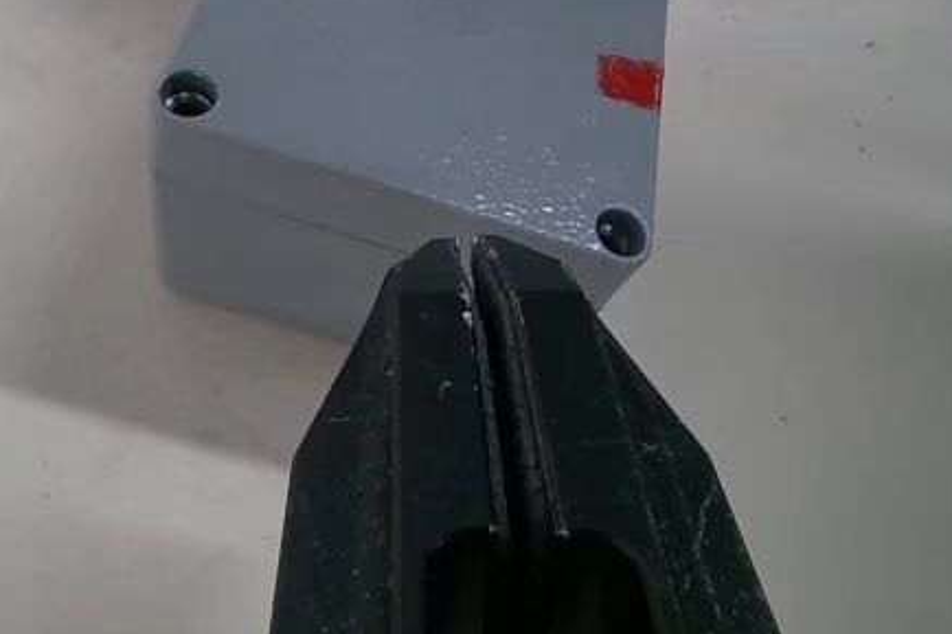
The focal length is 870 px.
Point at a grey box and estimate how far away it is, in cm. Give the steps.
Position in the image: (420, 53)
Opposite edges: (194, 23), (655, 168)
Size in the image = √((655 − 194)² + (168 − 23)²) = 483 px
Real size ≈ 6.9 cm
Depth = focal length × real size / size in the image = 870 × 6.9 / 483 = 12.4 cm
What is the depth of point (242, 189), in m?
0.123
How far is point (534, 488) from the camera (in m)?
0.061
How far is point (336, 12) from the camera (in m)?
0.129
